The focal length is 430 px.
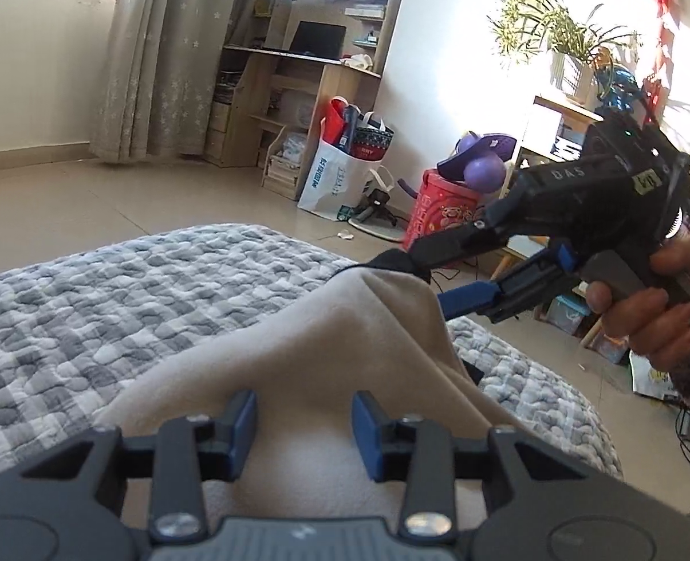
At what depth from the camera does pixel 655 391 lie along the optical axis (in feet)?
4.138

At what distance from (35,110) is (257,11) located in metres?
1.511

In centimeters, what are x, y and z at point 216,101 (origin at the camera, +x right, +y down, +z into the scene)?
(-73.3, -106.3, 227.9)

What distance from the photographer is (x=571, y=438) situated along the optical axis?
11.52 inches

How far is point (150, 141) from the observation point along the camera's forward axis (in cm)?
207.6

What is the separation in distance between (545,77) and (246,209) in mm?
1367

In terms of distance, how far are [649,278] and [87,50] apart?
2.417 m

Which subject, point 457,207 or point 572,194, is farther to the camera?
point 457,207

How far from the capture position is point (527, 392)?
0.345 m

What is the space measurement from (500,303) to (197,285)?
24.9cm

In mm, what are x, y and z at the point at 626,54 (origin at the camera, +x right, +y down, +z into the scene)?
(1165, -915, 1270)

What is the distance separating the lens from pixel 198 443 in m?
0.094

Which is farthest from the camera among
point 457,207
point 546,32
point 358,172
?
point 358,172

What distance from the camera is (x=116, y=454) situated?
77 mm

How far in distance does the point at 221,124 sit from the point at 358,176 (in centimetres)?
96.5

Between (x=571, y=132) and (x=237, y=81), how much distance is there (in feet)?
5.849

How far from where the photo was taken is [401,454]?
9.8 cm

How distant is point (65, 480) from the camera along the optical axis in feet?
0.197

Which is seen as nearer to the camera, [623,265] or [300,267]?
[623,265]

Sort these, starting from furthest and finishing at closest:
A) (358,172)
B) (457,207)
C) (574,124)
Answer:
(358,172) → (457,207) → (574,124)

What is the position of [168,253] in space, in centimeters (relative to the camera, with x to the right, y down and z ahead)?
(-17.3, -2.8, 39.5)

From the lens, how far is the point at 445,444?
89mm

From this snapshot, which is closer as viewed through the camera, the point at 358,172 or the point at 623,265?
the point at 623,265
